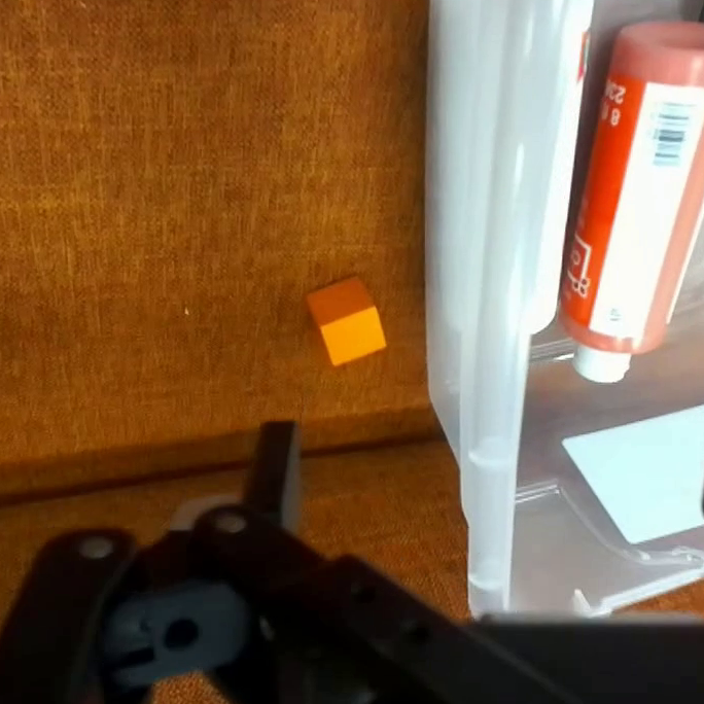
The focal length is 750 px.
### open gripper how much for the small orange cube near [350, 327]?
Approximately 1.1 inches.

### What's farther from the viewpoint: the red-and-white bottle near [650, 202] or the white card near [656, 473]?
The white card.

### From the small orange cube near [350, 327], how far is the white card near [656, 473]?
Approximately 6.6 inches.

